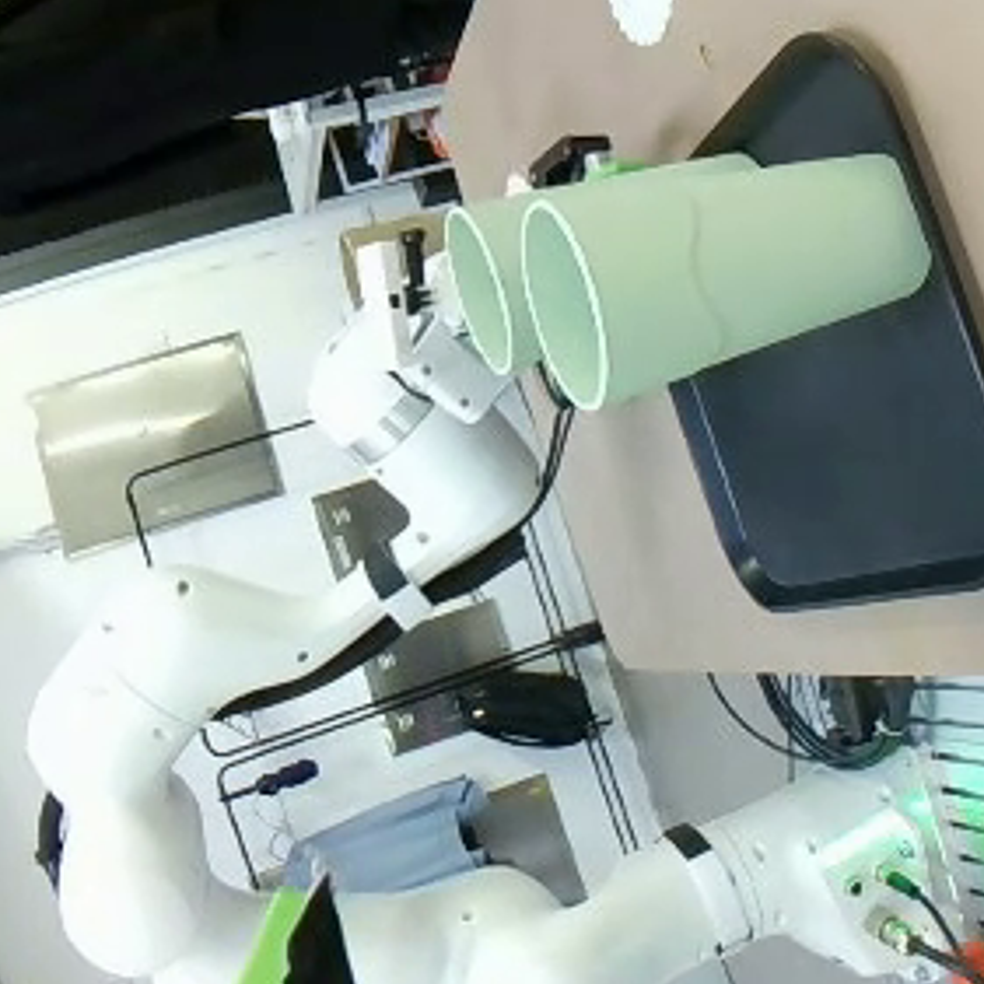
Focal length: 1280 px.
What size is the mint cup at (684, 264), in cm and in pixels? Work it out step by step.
Actual span ~ 16.9 cm
Edge pixels: (534, 314), (910, 189)
Span in the image = sqrt((910 - 534)**2 + (314 - 189)**2) = 396 px
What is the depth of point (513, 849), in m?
4.157
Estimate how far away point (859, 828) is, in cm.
101.3
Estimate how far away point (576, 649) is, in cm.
424.9
